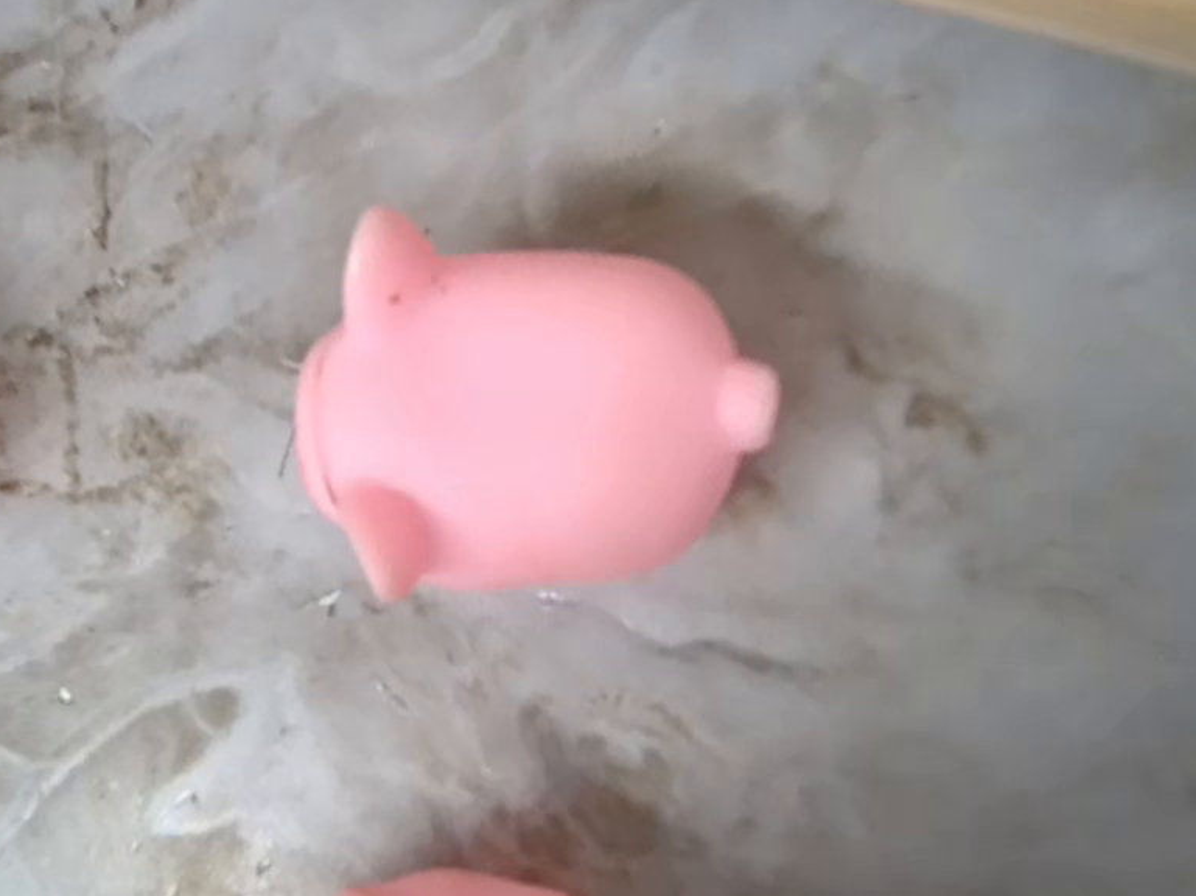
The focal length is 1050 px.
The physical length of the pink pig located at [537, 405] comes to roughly 0.042 metres.
